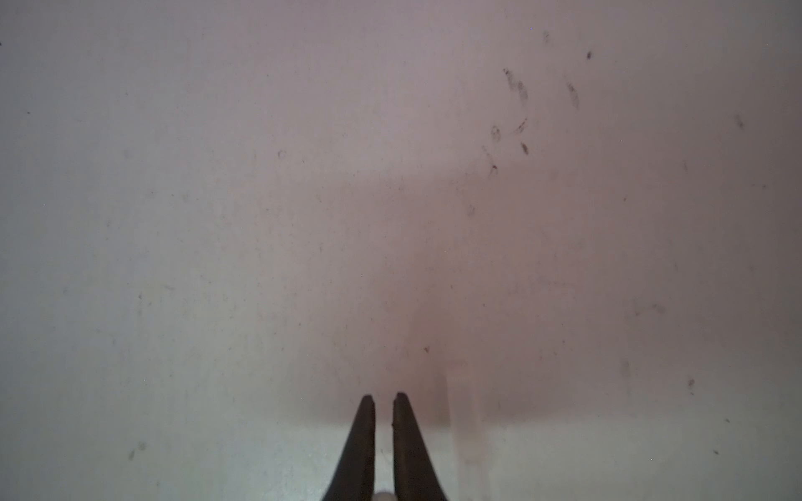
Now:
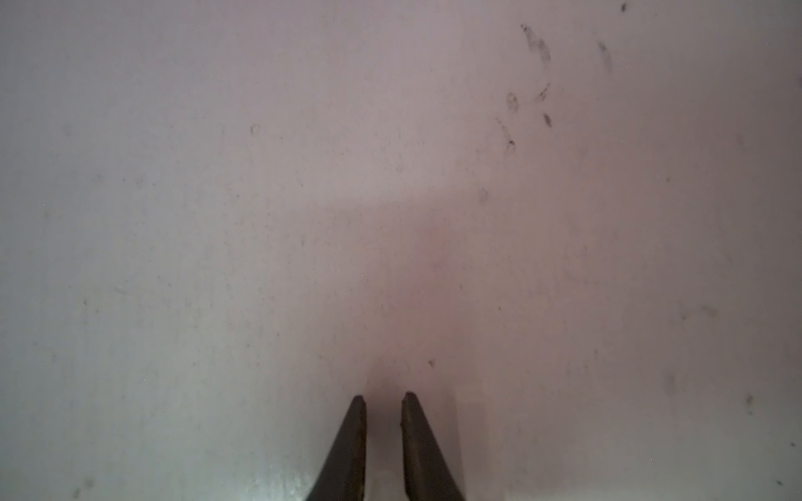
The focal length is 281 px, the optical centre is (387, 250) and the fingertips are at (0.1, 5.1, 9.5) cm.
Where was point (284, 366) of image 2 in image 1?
[304, 350]
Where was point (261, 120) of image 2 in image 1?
[284, 146]
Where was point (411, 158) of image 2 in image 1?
[411, 179]
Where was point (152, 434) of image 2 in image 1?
[195, 406]
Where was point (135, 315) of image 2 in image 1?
[181, 307]
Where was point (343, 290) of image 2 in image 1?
[354, 288]
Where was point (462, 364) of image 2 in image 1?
[452, 350]
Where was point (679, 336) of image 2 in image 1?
[633, 329]
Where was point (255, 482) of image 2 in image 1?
[279, 447]
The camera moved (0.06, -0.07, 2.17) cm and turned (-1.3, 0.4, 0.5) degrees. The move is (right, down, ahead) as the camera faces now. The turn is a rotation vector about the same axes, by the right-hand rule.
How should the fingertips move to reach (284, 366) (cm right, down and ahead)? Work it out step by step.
Match in image 1: (304, 350)
Lens distortion: small
With the camera's turn undone = (304, 350) rotated by (1.3, -0.4, -0.5) degrees = (303, 344)
Parallax in y = 344 - 366 = -22 px
Pixels from centre = 344 - 250 = 94 px
Depth = (focal length * move down - pixels from centre * move ahead) / parallax = (281 * (-0.07) - 94 * 2.17) / (-22) = (-19.67 - 203.98) / (-22) = -223.65 / (-22) = 10.2 cm
Right of the camera: about -3.7 cm
Down from the camera: about 3.9 cm
Offset = (right, down, depth) - fingertips = (-3.7, 3.9, 10.2) - (0.1, 5.1, 9.5) = (-3.8, -1.2, 0.7) cm
Between the fingers? maybe
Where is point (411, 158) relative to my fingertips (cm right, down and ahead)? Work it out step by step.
Match in image 1: (411, 179)
Lens distortion: small
With the camera's turn undone = (411, 179) rotated by (1.3, -0.4, -0.5) degrees = (409, 172)
Parallax in y = 172 - 158 = 14 px
Pixels from centre = 172 - 250 = -78 px
Depth = (focal length * move down - pixels from centre * move ahead) / parallax = (281 * (-0.07) - (-78) * 2.17) / 14 = (-19.67 - (-169.26)) / 14 = 149.59 / 14 = 10.7 cm
Right of the camera: about 0.9 cm
Down from the camera: about -3.2 cm
Offset = (right, down, depth) - fingertips = (0.9, -3.2, 10.7) - (0.1, 5.1, 9.5) = (0.8, -8.3, 1.2) cm
Between the fingers? no
